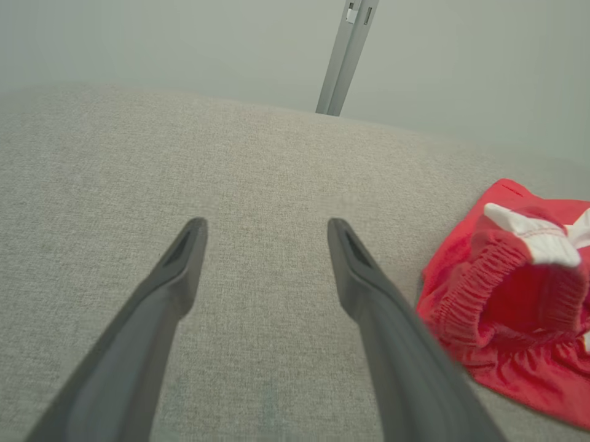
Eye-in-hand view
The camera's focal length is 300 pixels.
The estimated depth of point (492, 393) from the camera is nineteen centimetres.
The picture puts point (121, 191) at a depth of twenty-three centimetres.
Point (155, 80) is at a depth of sixty-seven centimetres.
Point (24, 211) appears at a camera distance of nineteen centimetres.
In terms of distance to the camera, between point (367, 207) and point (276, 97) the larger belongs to point (276, 97).
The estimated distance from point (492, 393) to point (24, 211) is thirty-three centimetres.
